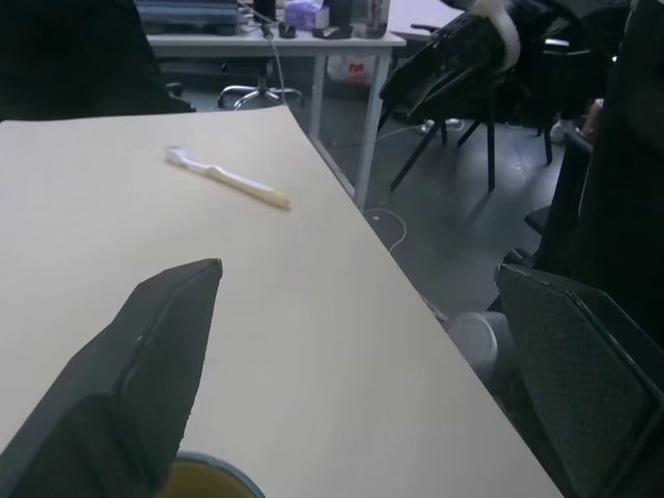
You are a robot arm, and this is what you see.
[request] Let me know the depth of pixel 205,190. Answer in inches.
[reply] 18.5
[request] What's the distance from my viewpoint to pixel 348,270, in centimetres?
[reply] 37.9
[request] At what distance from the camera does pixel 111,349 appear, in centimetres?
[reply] 6.2
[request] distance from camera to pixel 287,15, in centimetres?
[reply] 126.2
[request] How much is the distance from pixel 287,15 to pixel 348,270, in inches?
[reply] 46.1
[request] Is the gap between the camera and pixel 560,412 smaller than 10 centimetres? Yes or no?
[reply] yes
